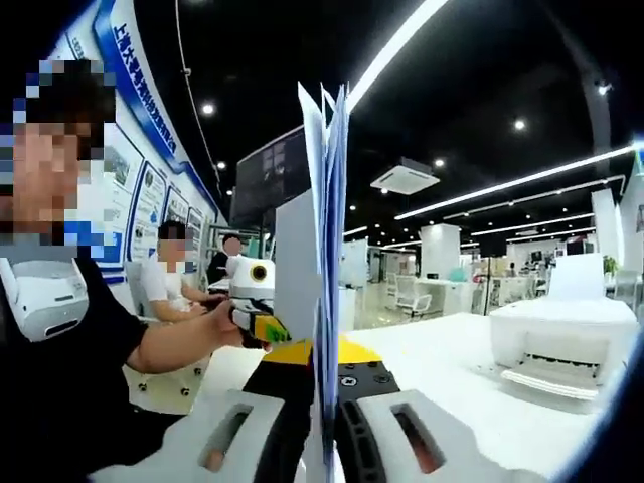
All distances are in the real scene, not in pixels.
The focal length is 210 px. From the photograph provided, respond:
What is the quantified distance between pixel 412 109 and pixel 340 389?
2.90 metres

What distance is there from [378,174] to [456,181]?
1766mm

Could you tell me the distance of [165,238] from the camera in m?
1.15

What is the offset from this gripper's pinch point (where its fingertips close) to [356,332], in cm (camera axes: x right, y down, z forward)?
(12.2, 27.3, 61.1)

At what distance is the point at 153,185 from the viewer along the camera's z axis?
1751mm

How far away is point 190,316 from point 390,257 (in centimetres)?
493.2

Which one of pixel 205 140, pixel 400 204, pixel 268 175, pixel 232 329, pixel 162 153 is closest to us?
pixel 232 329

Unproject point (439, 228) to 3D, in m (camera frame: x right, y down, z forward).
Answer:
(3.300, -0.447, 5.260)

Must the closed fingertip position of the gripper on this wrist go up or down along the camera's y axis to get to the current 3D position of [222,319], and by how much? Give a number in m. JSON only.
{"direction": "down", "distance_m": 0.071}

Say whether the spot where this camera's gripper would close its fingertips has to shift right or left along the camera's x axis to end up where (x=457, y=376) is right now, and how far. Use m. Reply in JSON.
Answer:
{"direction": "right", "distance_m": 0.295}

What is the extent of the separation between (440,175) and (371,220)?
2127 millimetres

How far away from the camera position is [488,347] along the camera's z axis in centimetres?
44.5

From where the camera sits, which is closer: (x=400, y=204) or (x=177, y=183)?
(x=177, y=183)

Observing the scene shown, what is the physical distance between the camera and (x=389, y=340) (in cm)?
63.8

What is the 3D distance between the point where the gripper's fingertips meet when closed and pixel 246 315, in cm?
16.1

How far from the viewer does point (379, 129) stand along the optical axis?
2.59 meters

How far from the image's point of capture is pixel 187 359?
0.30 meters

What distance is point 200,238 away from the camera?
13.357 feet

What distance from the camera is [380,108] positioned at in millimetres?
2174

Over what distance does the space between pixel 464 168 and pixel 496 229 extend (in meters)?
3.35

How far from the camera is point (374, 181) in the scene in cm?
351.2

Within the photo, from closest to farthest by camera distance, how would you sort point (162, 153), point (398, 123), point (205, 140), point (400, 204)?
point (162, 153) → point (398, 123) → point (205, 140) → point (400, 204)

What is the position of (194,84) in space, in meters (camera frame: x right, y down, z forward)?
(-1.515, -1.933, 1.640)

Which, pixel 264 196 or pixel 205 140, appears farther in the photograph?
pixel 205 140

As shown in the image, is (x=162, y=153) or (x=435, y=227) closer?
(x=162, y=153)

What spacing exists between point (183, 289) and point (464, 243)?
668.1 cm

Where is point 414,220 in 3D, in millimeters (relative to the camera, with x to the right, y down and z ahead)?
(2486, -643, 5262)
